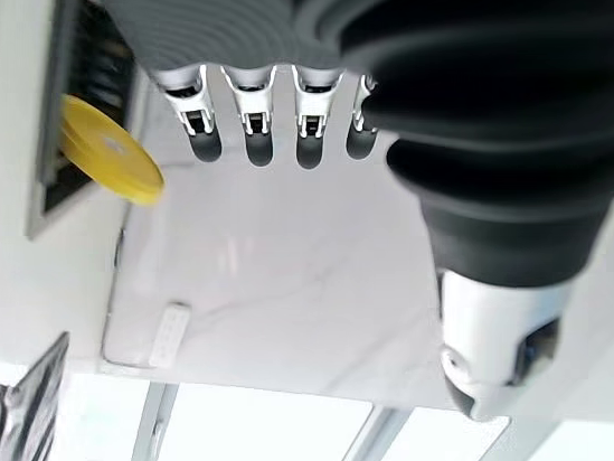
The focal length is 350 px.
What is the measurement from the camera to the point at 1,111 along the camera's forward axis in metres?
0.258

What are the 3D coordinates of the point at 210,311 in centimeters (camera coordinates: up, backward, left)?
(-22.7, -97.1, 26.8)

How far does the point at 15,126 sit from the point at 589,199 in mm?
354

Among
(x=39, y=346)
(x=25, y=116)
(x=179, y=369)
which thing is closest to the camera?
(x=25, y=116)

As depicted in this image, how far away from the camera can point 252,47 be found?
0.069 metres

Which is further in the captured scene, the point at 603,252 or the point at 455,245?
the point at 603,252

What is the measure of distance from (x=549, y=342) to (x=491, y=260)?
55 mm

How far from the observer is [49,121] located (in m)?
0.324

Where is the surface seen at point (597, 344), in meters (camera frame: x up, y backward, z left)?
(-0.417, -1.252, -1.068)

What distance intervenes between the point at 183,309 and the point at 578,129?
985 mm

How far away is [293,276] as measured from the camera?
0.974 metres

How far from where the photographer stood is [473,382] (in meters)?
0.144

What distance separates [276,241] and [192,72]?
82.9cm

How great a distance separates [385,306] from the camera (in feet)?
3.511

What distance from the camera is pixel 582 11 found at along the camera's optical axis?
0.149 ft

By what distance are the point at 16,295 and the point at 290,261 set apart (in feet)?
2.129

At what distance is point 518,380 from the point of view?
0.141 m

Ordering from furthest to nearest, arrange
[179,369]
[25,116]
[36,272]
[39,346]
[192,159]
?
[179,369] → [192,159] → [39,346] → [36,272] → [25,116]

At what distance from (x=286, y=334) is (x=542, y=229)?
3.349ft

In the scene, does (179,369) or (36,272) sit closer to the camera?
(36,272)

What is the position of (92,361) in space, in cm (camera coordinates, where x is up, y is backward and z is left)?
(-32.1, -84.7, 52.3)

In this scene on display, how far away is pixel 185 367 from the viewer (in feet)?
3.379

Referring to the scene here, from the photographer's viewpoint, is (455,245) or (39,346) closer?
(455,245)
